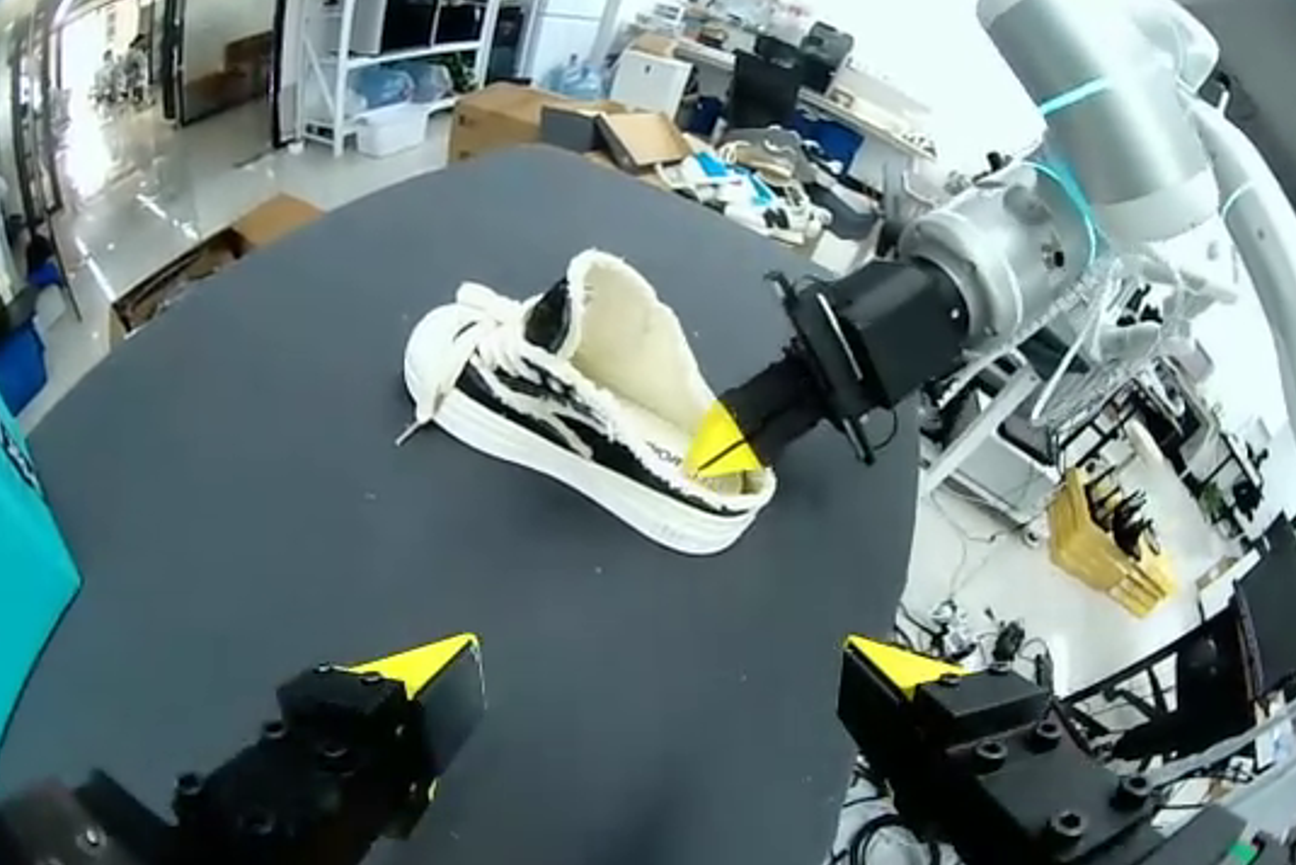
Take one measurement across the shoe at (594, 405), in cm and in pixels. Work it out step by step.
Real span ≈ 13.0 cm
Opposite edges: (564, 481), (645, 281)
Span in the image = √((645 − 564)² + (481 − 281)²) = 216 px
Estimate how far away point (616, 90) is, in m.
3.109
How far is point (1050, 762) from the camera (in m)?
0.051
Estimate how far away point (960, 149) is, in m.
3.026
